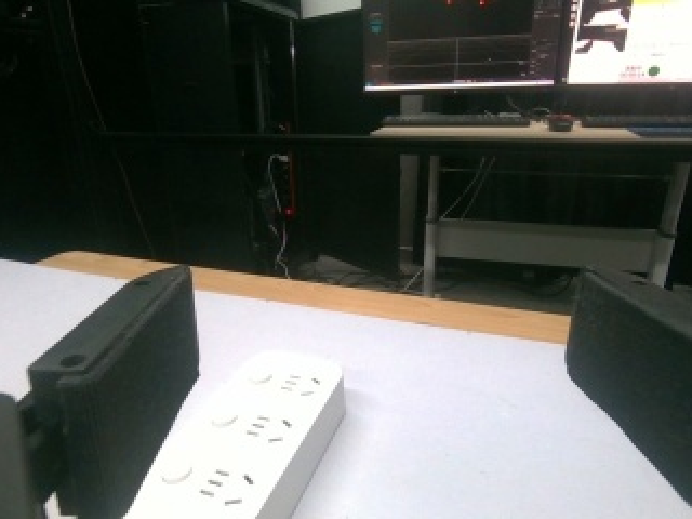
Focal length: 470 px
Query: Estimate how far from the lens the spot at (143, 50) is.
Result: The camera is 1365 mm from the spot at (143, 50).
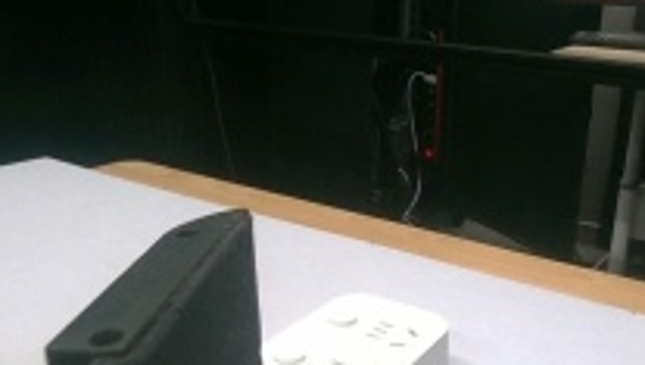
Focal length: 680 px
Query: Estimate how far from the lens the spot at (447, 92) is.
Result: The camera is 2220 mm from the spot at (447, 92).
